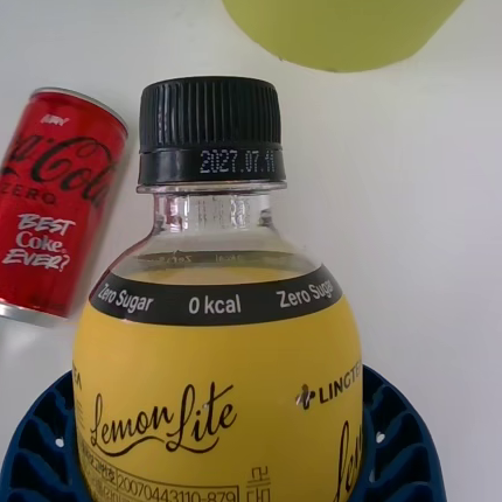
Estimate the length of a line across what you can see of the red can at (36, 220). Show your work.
True span ≈ 10.4 cm
Edges: (4, 316), (80, 95)
Apparent span = √((80 − 4)² + (316 − 95)²) = 234 px
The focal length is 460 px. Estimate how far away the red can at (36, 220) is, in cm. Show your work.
Distance = focal length × true span ÷ apparent span = 460 × 10.4 ÷ 234 = 20.4 cm
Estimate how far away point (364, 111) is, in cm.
27.5
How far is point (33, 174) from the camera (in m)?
0.202
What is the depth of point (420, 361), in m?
0.232
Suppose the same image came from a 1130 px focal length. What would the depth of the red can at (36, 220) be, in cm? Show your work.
Distance = focal length × true span ÷ apparent span = 1130 × 10.4 ÷ 234 = 50.2 cm
